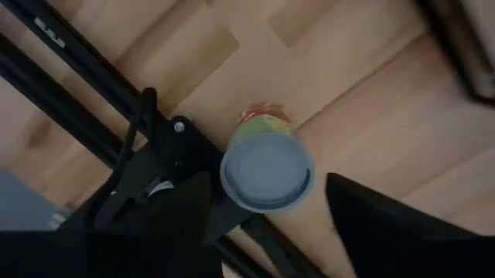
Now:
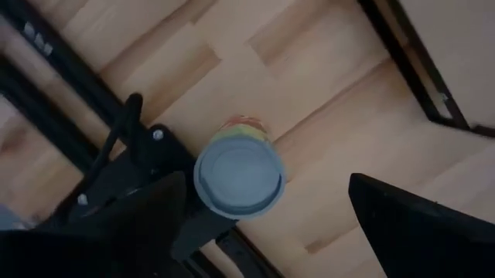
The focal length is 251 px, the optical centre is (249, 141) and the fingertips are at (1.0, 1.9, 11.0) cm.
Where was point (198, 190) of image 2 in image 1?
[224, 186]
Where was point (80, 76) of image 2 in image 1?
[95, 70]
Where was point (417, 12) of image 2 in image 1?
out of view
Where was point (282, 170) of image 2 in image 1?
[310, 162]
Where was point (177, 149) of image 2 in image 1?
[200, 139]
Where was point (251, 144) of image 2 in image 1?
[276, 138]
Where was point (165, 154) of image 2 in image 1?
[187, 145]
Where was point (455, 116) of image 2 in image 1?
out of view
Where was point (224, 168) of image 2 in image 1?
[250, 165]
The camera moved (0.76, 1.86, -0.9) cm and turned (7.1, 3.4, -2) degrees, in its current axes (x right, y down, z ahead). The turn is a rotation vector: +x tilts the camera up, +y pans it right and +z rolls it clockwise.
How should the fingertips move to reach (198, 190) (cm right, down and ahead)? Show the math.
Match in image 1: (224, 186)
Lens distortion: small
With the camera's turn undone = (224, 186) rotated by (-7.1, -3.4, 2) degrees = (206, 218)
Disparity in y = 218 − 190 = 28 px
Pixels from centre = 218 − 141 = 77 px
Depth = (focal length × move down − pixels from centre × move ahead) / disparity = (251 × 1.86 − 77 × (-0.9)) / 28 = (466.86 − (-69.3)) / 28 = 536.16 / 28 = 19.1 cm
Right of the camera = (x − centre x) × depth / focal length = (198 − 249) × 19.1 / 251 = -3.9 cm
Down from the camera = (y − centre y) × depth / focal length = (190 − 141) × 19.1 / 251 = 3.7 cm
Offset = (right, down, depth) − fingertips = (-3.9, 3.7, 19.1) − (1.0, 1.9, 11.0) = (-4.9, 1.8, 8.1) cm
Between the fingers? no
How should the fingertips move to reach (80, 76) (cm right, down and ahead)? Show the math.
Match in image 1: (95, 70)
Lens distortion: small
With the camera's turn undone = (95, 70) rotated by (-7.1, -3.4, 2) degrees = (81, 95)
Disparity in y = 95 − 76 = 19 px
Pixels from centre = 95 − 141 = -46 px
Depth = (focal length × move down − pixels from centre × move ahead) / disparity = (251 × 1.86 − (-46) × (-0.9)) / 19 = (466.86 − 41.4) / 19 = 425.46 / 19 = 22.4 cm
Right of the camera ≈ -15.3 cm
Down from the camera ≈ -5.9 cm
Offset = (right, down, depth) − fingertips = (-15.3, -5.9, 22.4) − (1.0, 1.9, 11.0) = (-16.3, -7.8, 11.4) cm
Between the fingers? no
